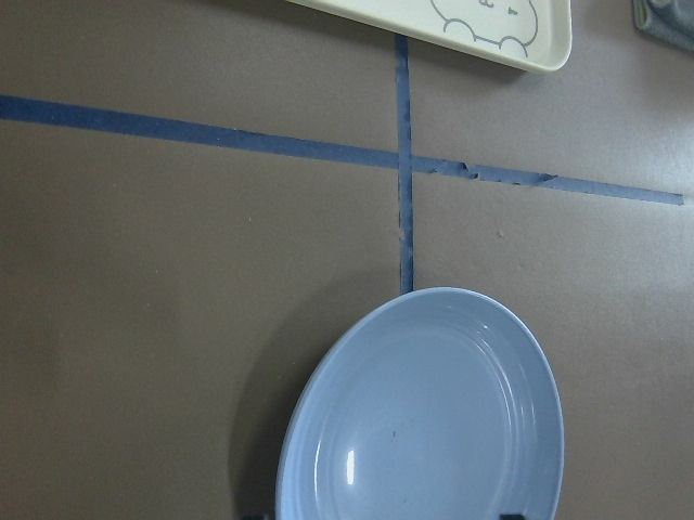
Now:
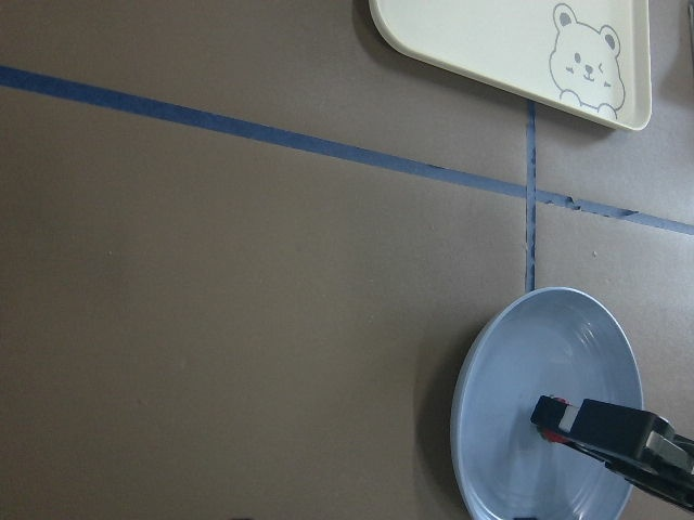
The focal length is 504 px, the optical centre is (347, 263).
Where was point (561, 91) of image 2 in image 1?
[445, 22]
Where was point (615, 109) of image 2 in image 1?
[524, 45]
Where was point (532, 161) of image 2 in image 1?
[406, 119]
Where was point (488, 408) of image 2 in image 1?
[346, 457]
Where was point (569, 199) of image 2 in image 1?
[462, 166]
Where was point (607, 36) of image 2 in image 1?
out of view
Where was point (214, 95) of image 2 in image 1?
out of view
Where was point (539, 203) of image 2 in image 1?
[418, 173]
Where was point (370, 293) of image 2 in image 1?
[147, 323]
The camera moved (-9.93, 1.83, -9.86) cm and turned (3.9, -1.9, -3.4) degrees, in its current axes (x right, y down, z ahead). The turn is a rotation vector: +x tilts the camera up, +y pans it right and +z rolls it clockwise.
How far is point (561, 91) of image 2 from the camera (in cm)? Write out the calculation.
Match in image 1: (445, 22)
Lens distortion: small
With the camera's turn undone = (445, 22) rotated by (-3.9, 1.9, 3.4) degrees = (472, 68)
Shift in x = 472 - 561 = -89 px
Pixels from centre = 472 - 347 = 125 px
Depth = (focal length × move right - pixels from centre × move ahead) / shift = (504 × (-9.93) - 125 × (-9.86)) / (-89) = (-5004.72 - (-1232.5)) / (-89) = -3772.22 / (-89) = 42.4 cm
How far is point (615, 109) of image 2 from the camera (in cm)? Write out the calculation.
Match in image 1: (524, 45)
Lens distortion: small
With the camera's turn undone = (524, 45) rotated by (-3.9, 1.9, 3.4) degrees = (550, 93)
Shift in x = 550 - 615 = -65 px
Pixels from centre = 550 - 347 = 203 px
Depth = (focal length × move right - pixels from centre × move ahead) / shift = (504 × (-9.93) - 203 × (-9.86)) / (-65) = (-5004.72 - (-2001.58)) / (-65) = -3003.14 / (-65) = 46.2 cm
